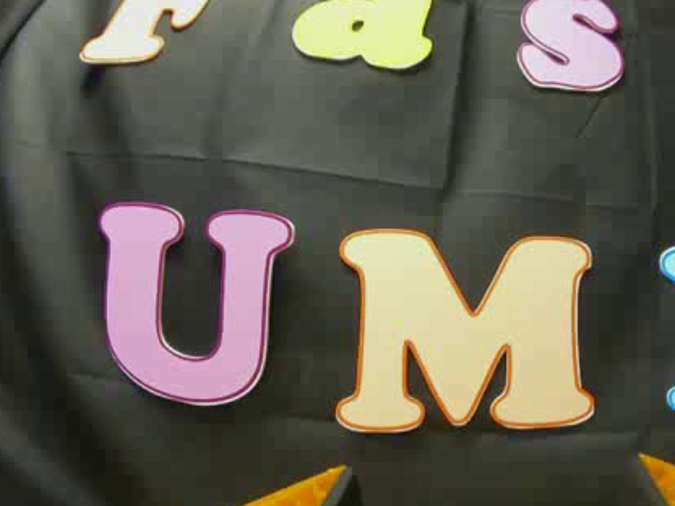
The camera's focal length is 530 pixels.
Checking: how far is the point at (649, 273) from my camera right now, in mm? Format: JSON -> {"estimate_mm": 620}
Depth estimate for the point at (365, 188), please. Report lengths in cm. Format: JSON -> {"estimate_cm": 71.0}
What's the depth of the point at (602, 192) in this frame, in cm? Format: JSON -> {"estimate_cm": 67.0}
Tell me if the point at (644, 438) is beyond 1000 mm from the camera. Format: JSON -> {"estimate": false}
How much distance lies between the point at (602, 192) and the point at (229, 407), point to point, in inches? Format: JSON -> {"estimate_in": 24.7}
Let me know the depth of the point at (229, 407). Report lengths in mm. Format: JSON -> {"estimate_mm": 661}
